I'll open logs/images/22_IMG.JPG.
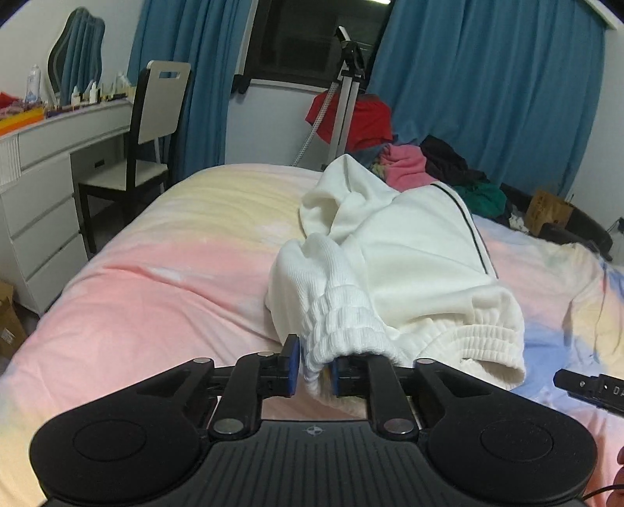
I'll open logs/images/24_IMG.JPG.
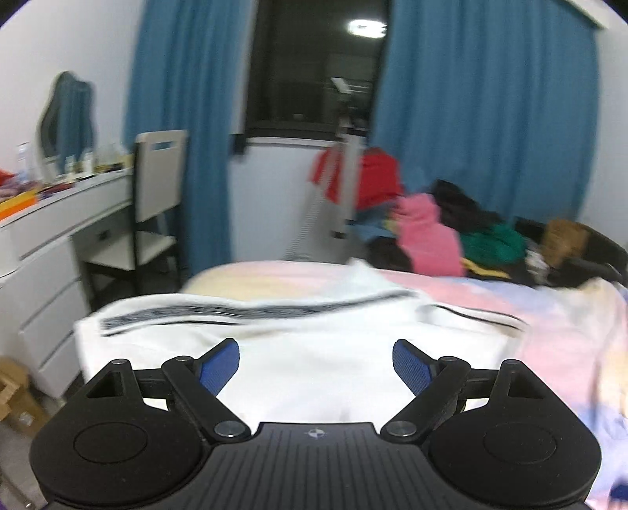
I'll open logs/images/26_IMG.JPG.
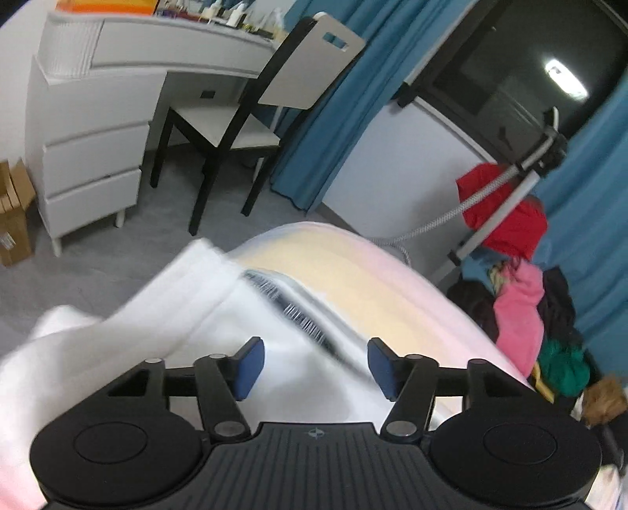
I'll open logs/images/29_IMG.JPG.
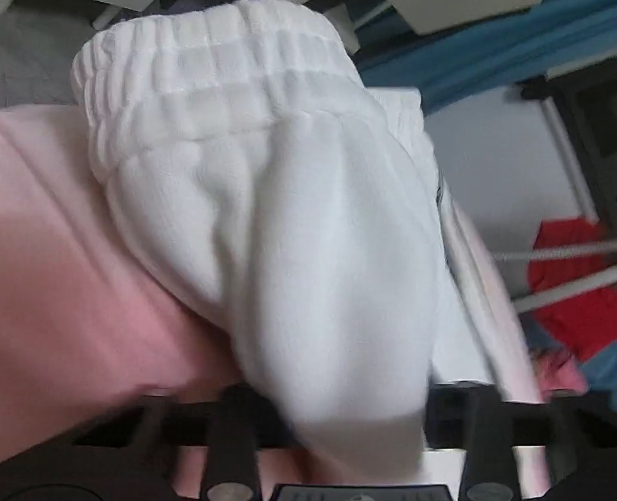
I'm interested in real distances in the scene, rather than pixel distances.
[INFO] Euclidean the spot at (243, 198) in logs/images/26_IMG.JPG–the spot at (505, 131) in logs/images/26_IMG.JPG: 140.6 centimetres
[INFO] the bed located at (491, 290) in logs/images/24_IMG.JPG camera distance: 60.8 centimetres
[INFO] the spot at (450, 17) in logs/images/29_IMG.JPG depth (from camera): 100.8 centimetres
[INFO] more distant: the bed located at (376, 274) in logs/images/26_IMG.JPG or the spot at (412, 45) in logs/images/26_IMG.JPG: the spot at (412, 45) in logs/images/26_IMG.JPG
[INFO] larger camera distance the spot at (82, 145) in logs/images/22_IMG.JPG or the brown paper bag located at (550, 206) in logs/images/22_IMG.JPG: the brown paper bag located at (550, 206) in logs/images/22_IMG.JPG
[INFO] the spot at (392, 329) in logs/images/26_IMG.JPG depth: 31.9 centimetres
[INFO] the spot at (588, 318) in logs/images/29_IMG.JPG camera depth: 107.3 centimetres
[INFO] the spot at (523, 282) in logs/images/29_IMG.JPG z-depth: 121.6 centimetres
